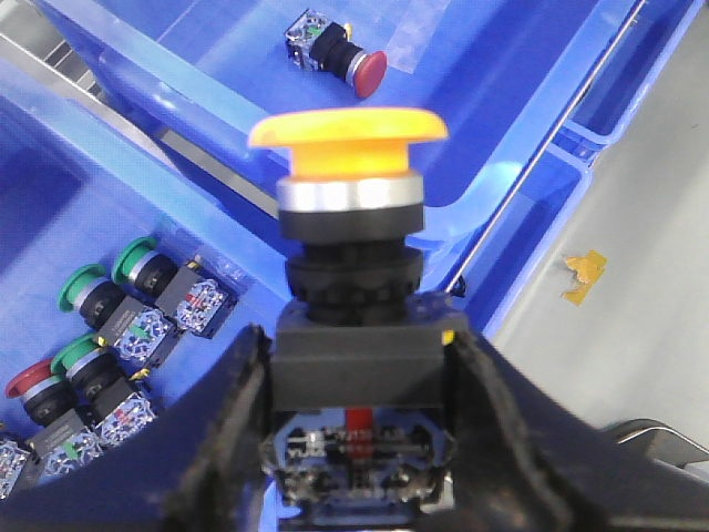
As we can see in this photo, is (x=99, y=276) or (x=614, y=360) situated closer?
(x=99, y=276)

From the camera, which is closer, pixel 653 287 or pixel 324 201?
pixel 324 201

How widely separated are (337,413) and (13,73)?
0.822 feet

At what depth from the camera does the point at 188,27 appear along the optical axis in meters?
0.46

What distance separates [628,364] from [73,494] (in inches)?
45.55

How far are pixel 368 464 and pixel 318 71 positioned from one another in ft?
1.27

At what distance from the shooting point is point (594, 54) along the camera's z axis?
0.839 ft

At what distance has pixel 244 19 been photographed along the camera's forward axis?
1.506ft

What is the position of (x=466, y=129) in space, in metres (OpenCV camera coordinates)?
(0.085, -0.086, 0.416)

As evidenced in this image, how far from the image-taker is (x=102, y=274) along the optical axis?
376 mm

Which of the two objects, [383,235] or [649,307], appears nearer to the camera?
[383,235]

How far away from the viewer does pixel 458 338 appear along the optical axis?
10.3 cm

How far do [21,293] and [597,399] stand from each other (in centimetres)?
98.5

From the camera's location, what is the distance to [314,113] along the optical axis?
9.4 centimetres

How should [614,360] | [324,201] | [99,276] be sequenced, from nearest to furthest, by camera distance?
[324,201], [99,276], [614,360]

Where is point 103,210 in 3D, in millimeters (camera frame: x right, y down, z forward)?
(-188, -23, 409)

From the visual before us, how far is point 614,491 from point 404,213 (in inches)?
2.17

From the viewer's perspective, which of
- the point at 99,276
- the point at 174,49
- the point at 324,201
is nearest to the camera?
the point at 324,201

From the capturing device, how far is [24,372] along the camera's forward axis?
13.40 inches

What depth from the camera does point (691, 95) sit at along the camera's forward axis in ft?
4.00

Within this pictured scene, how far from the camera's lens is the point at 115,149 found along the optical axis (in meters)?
0.24

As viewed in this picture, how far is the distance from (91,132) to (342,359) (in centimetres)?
20.2

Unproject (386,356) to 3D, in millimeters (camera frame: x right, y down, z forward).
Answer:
(6, 21, 100)
